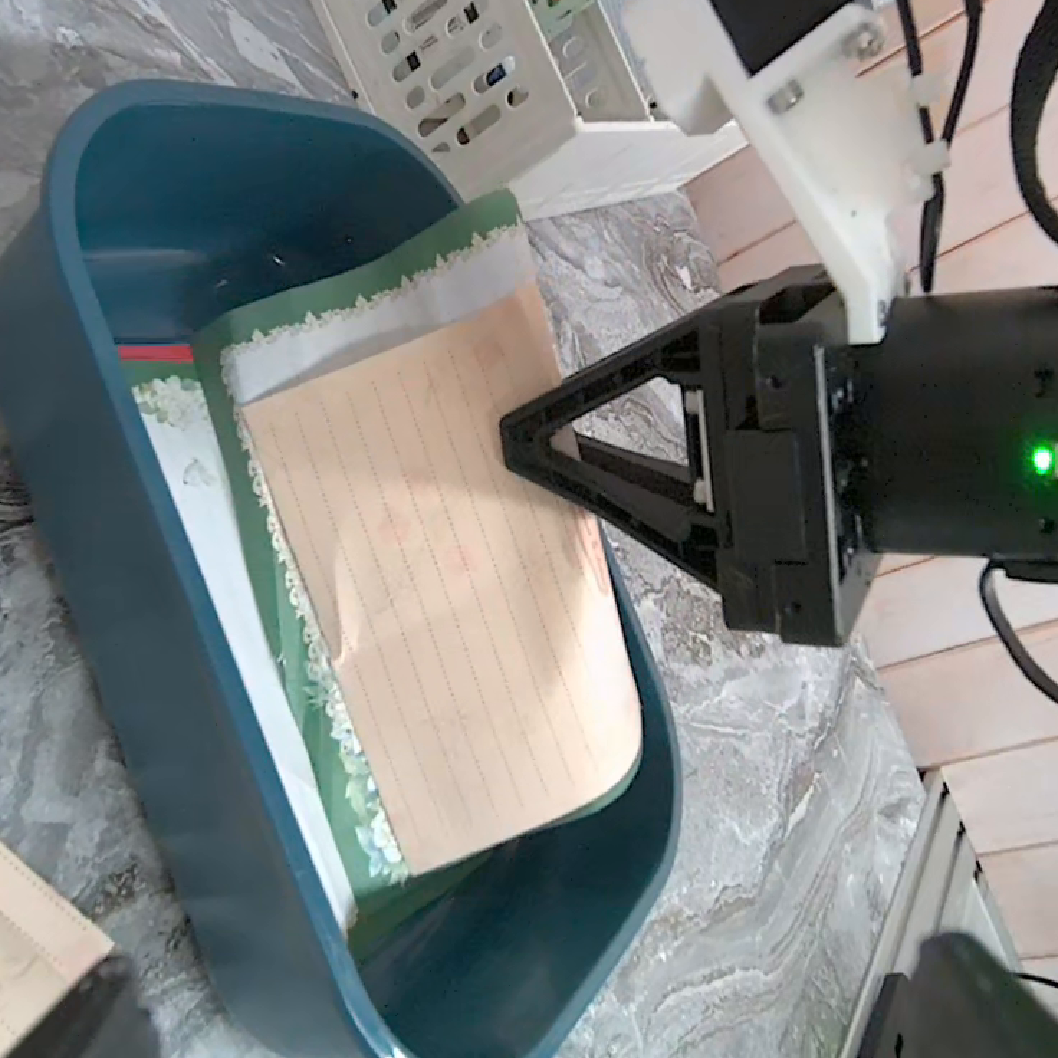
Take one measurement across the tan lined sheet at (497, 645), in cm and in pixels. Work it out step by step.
Actual size ≈ 12.2 cm
Opposite edges: (388, 353), (561, 817)
Size in the image = √((561 − 388)² + (817 − 353)²) = 495 px
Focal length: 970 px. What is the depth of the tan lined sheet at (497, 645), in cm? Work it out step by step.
Distance from the camera = focal length × actual size / size in the image = 970 × 12.2 / 495 = 23.9 cm
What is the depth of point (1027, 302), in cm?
19.9
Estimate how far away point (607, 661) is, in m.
0.260
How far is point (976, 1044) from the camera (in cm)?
8.0
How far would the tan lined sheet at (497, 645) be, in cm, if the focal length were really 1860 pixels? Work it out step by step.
Distance from the camera = focal length × actual size / size in the image = 1860 × 12.2 / 495 = 45.8 cm
